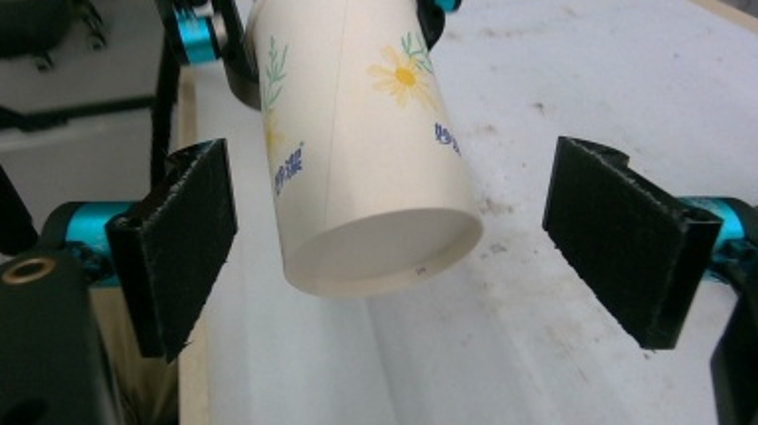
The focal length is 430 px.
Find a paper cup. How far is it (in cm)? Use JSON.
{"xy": [379, 214], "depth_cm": 9.6}
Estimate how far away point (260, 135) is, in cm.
32.2
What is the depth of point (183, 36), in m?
0.14
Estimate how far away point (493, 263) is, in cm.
23.6
